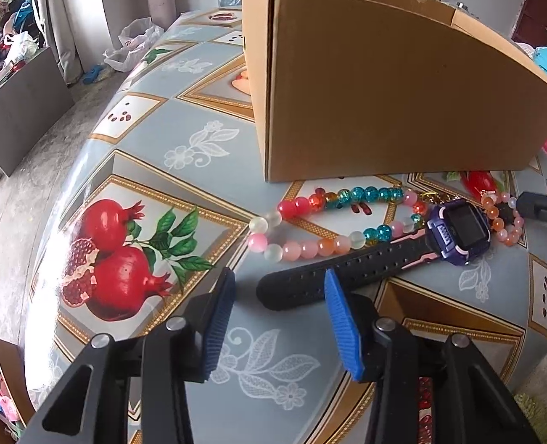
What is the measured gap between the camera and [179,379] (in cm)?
5.7

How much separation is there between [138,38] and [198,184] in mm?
1583

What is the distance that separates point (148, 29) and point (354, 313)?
1872 millimetres

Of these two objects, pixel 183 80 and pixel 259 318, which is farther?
pixel 183 80

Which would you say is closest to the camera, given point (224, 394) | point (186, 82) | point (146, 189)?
point (224, 394)

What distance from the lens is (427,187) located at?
170mm

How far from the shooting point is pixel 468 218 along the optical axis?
0.142 meters

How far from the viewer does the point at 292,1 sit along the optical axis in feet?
0.222

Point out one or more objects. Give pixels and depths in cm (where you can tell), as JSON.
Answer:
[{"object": "watch", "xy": [459, 232], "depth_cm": 13.7}, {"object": "beaded necklace", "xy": [339, 221]}, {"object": "tabletop", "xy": [201, 427], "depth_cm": 9.1}, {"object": "box", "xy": [394, 99], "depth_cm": 11.2}]

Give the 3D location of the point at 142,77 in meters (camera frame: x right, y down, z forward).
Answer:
(-0.153, -0.166, 0.238)

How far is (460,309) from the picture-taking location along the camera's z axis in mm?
122

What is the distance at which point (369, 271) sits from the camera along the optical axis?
0.438 ft

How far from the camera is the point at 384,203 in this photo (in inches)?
6.33

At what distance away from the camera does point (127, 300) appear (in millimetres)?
120

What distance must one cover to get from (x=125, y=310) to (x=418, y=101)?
194 millimetres

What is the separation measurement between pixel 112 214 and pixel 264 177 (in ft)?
0.339

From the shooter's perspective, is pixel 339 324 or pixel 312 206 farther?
pixel 312 206

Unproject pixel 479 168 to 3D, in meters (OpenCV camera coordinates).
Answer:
(0.187, -0.047, 0.176)
